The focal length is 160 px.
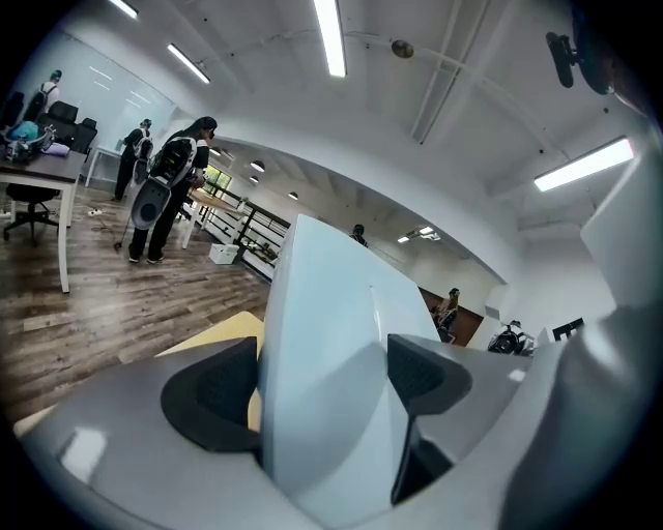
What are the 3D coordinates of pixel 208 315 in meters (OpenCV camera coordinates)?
(-1.066, 0.469, 1.156)

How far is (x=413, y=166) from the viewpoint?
219.6 cm

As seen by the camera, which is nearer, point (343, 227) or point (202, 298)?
point (202, 298)

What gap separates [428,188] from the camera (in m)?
2.184

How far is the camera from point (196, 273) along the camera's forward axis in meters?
1.523

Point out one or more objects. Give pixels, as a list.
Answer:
- board [332, 352]

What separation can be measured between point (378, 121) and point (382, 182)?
128.3 cm

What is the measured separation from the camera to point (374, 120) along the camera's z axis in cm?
221.0

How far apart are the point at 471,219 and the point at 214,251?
4144 millimetres

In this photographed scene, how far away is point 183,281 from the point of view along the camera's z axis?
4.222 feet

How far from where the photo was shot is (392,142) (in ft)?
7.270

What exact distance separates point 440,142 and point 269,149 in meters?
3.138

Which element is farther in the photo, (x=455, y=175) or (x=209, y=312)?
(x=455, y=175)

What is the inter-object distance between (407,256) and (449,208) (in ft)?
13.812

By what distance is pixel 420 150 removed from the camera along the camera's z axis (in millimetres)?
2144

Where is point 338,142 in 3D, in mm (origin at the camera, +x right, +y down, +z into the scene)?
(171, -2139, 2370)

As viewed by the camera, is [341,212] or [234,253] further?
[341,212]

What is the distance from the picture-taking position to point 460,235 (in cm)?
212.6
